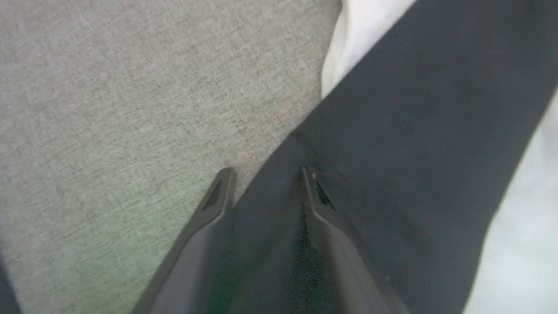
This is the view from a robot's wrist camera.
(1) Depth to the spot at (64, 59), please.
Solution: Around 10.0 centimetres
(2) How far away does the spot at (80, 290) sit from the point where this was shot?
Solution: Around 9.5 centimetres
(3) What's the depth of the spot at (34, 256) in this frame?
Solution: Around 9.5 centimetres
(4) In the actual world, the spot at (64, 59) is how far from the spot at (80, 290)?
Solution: Around 9.7 centimetres
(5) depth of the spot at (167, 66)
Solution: Around 10.2 centimetres
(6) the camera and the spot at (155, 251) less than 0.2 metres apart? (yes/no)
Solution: Yes
